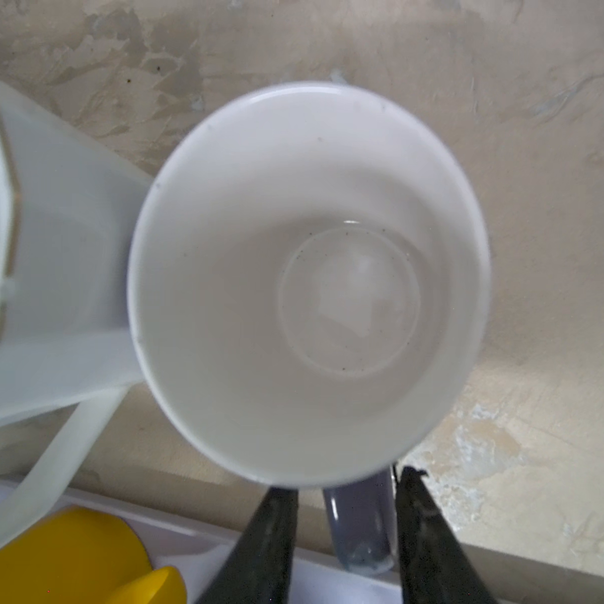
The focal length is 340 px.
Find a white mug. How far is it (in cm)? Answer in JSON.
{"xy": [310, 260], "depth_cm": 16.7}
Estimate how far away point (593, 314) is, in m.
0.147
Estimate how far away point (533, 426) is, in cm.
14.8
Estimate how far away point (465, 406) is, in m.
0.152
